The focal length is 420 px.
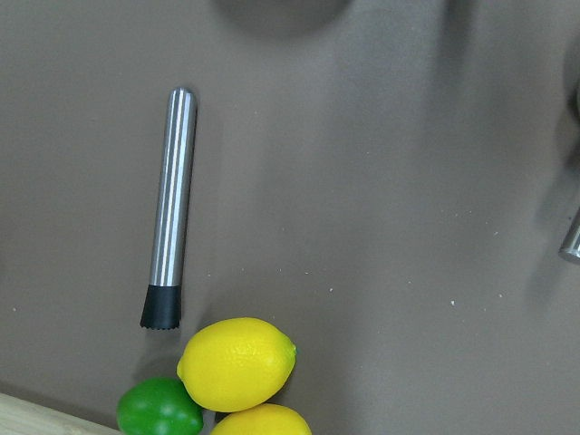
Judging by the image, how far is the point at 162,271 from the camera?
1.151ft

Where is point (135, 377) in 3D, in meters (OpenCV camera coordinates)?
(-0.137, 0.142, 0.369)

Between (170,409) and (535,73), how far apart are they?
1.294 feet

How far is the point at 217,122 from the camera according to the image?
1.236 ft

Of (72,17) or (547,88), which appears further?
(72,17)

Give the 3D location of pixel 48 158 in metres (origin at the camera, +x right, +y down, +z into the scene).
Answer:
(-0.230, -0.055, 0.397)

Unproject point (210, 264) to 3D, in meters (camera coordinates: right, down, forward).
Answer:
(-0.071, 0.042, 0.368)

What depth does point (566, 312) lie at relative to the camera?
12.86 inches

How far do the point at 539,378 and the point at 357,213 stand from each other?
0.627 ft

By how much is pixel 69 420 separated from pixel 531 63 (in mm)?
499

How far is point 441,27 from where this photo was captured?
0.356m

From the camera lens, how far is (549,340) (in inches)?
12.87

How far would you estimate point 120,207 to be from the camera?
38.3cm

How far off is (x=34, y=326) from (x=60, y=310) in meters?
0.030

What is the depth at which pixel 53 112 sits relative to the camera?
40.0cm

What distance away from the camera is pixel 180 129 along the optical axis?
0.361m

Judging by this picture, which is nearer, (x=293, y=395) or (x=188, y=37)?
(x=293, y=395)

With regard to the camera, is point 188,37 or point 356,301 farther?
point 188,37

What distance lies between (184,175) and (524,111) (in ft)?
0.943

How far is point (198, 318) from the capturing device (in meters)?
0.366

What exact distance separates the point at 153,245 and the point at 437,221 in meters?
0.238
